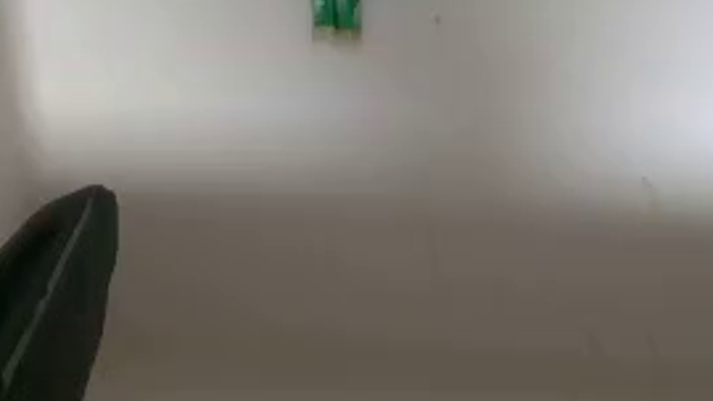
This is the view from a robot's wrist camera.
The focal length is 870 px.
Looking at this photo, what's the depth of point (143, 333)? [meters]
0.316
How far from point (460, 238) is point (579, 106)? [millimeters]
59
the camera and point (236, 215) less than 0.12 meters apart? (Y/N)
N
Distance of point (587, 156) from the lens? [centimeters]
27.6
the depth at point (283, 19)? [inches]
10.6
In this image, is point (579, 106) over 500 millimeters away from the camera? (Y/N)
N
